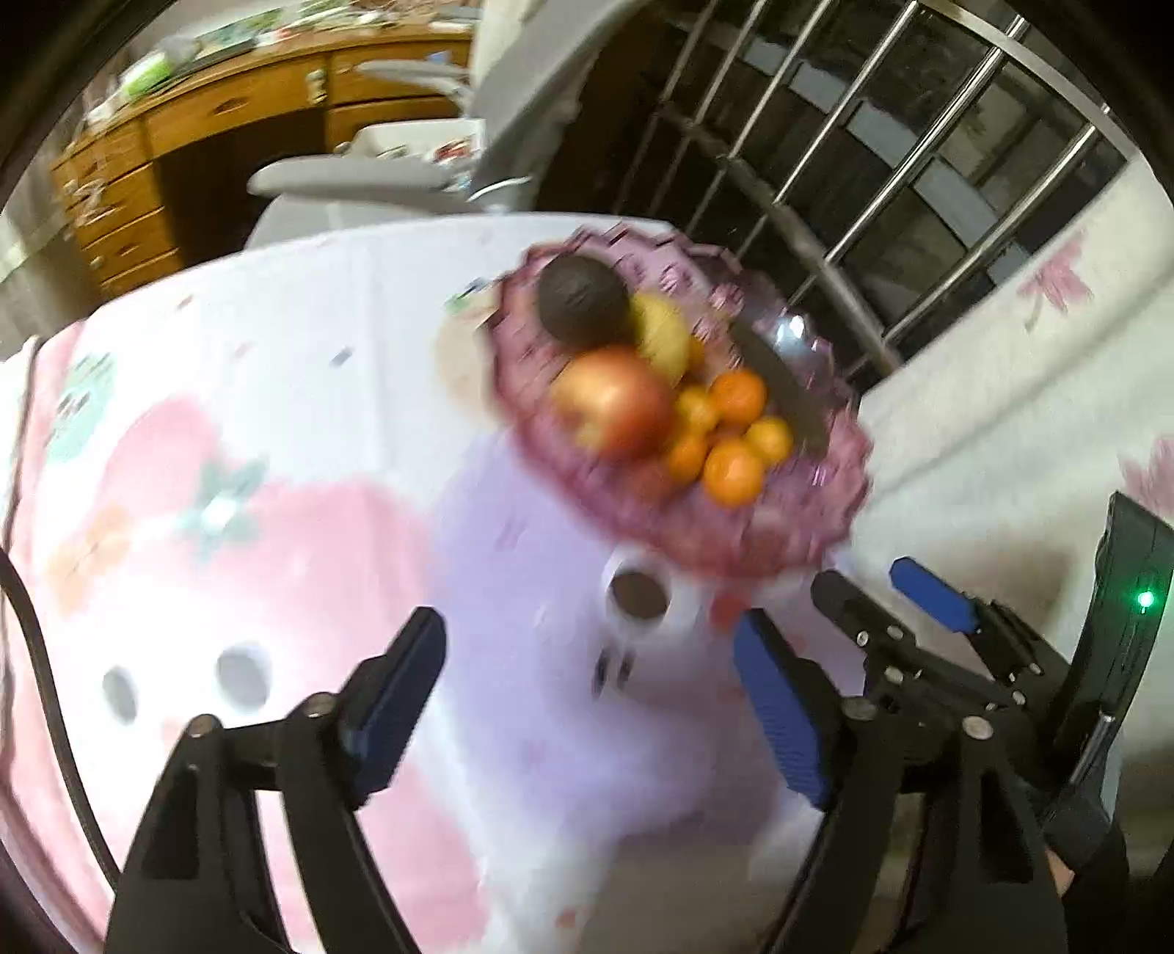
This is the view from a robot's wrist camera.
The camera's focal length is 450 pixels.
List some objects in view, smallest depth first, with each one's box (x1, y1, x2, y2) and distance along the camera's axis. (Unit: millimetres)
1. dark avocado: [537, 253, 635, 353]; 214 mm
2. red apple: [550, 346, 674, 460]; 223 mm
3. yellow pear: [632, 291, 691, 387]; 257 mm
4. small orange tangerine: [702, 440, 765, 508]; 261 mm
5. pink glass fruit bowl: [486, 225, 871, 580]; 271 mm
6. small orange tangerine: [664, 430, 709, 486]; 271 mm
7. small orange tangerine: [744, 416, 794, 467]; 286 mm
8. small orange tangerine: [676, 386, 720, 434]; 295 mm
9. small orange tangerine: [709, 369, 768, 427]; 298 mm
10. small orange tangerine: [688, 335, 707, 373]; 312 mm

